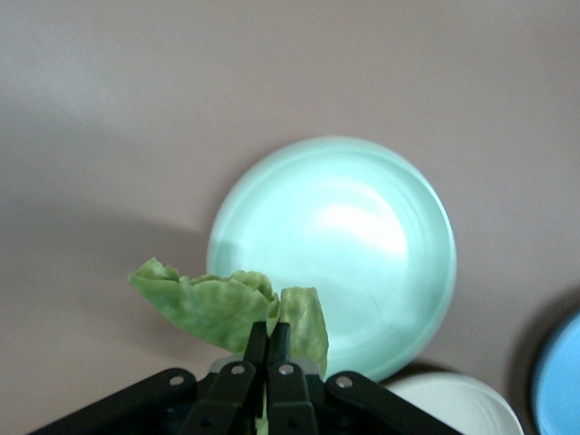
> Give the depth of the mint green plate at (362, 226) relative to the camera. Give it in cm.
about 28.9 cm
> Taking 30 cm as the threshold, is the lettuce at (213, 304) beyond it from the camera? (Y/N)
N
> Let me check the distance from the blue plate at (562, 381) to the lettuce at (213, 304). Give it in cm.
about 36.9 cm
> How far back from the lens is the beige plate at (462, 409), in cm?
about 32.4 cm
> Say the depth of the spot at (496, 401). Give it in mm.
about 315 mm
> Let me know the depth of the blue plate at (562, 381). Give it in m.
about 0.340 m
